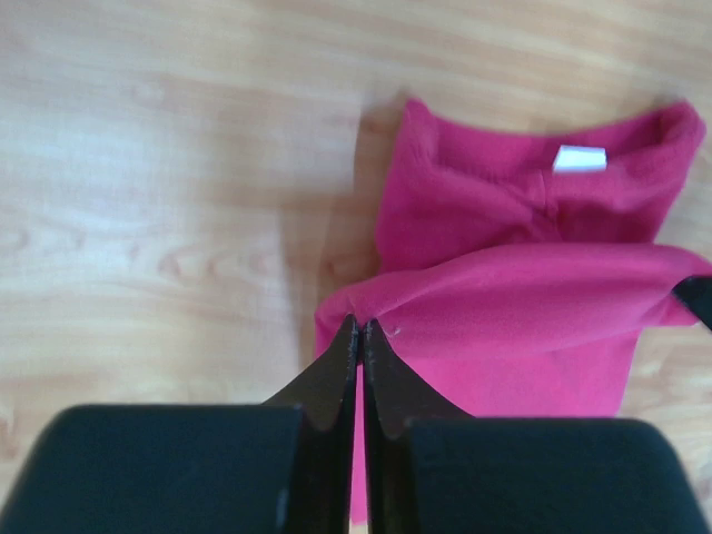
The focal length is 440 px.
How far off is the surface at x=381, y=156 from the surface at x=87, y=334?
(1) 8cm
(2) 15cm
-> 2
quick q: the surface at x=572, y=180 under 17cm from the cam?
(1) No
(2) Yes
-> 1
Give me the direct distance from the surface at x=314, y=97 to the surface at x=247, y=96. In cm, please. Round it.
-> 3cm
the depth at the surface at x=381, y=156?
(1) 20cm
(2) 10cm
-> 1
